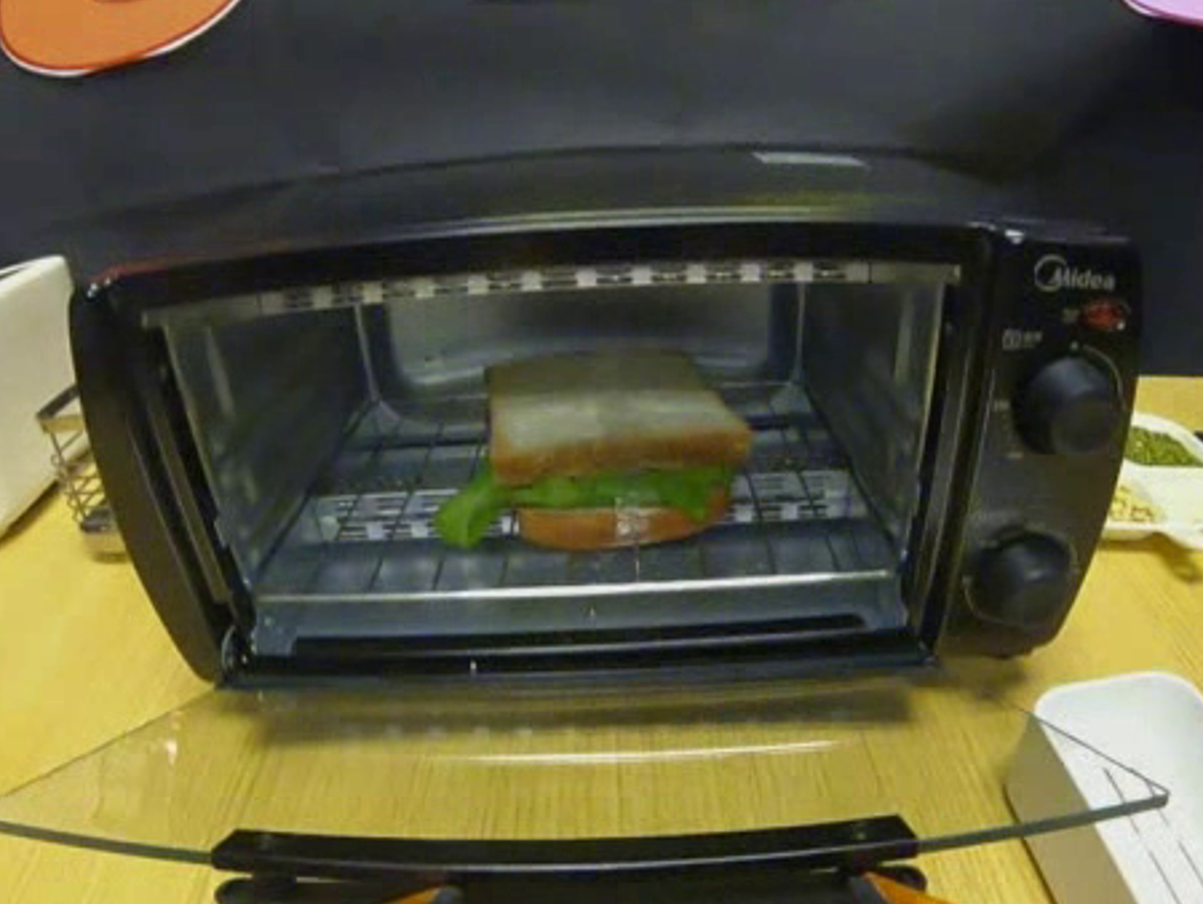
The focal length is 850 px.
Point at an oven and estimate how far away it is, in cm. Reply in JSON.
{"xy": [819, 562], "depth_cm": 30.4}
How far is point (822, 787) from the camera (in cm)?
26.8
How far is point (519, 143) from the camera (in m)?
0.546
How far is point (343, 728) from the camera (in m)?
0.291
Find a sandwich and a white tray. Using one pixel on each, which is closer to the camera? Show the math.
Sandwich: pixel (616, 429), depth ≈ 30.4 cm
White tray: pixel (1198, 897), depth ≈ 17.8 cm
Comparison: 17.8 < 30.4
Closer to the camera: white tray
